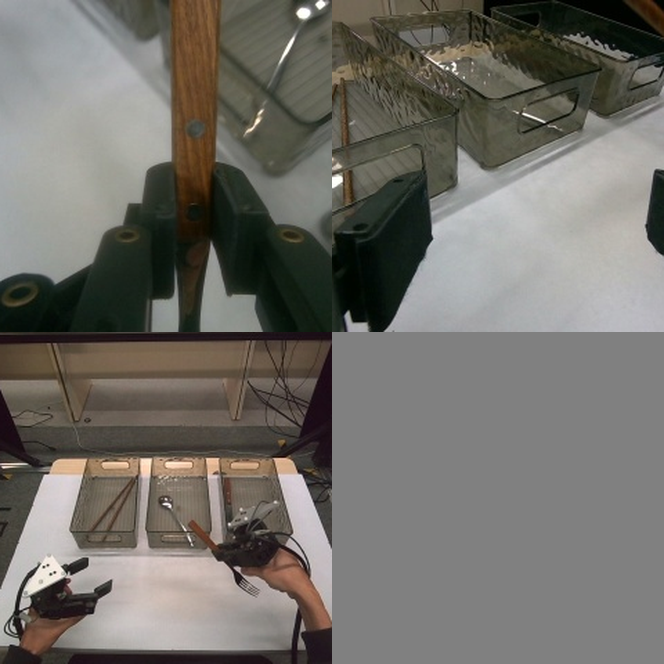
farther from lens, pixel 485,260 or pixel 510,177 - pixel 510,177
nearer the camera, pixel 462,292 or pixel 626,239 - pixel 462,292
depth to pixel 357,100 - 379 mm
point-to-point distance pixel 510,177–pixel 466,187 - 44 mm
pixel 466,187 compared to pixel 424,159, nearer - pixel 424,159
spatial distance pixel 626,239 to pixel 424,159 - 171 mm
